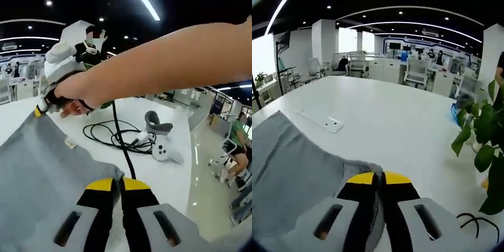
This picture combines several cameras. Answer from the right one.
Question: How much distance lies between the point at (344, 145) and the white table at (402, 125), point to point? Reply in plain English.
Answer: About 21 centimetres apart.

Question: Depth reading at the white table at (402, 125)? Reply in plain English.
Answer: Roughly 39 centimetres from the viewpoint.

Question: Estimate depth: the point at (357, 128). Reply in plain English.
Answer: Looks like 37 centimetres.

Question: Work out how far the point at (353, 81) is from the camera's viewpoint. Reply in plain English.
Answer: The point at (353, 81) sits about 81 centimetres away.

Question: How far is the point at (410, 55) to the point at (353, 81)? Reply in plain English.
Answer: Close to 249 centimetres.

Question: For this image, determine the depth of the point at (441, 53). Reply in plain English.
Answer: That's 398 centimetres.

